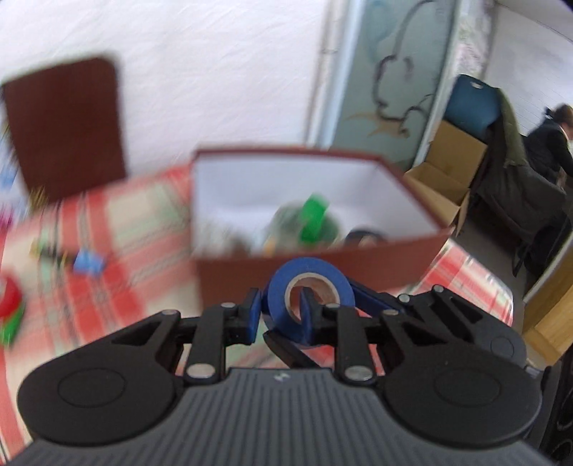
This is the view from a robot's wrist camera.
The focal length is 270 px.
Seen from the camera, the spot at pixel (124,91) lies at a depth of 35.8 centimetres.
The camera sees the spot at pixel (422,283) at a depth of 33.6 centimetres.
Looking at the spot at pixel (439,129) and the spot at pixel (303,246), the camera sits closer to the spot at pixel (303,246).
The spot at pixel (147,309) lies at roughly 25.3 centimetres from the camera.
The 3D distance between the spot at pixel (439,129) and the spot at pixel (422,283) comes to 132.0 centimetres.
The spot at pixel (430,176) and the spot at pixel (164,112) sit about 142.5 centimetres from each other.
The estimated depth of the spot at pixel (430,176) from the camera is 134.6 centimetres.
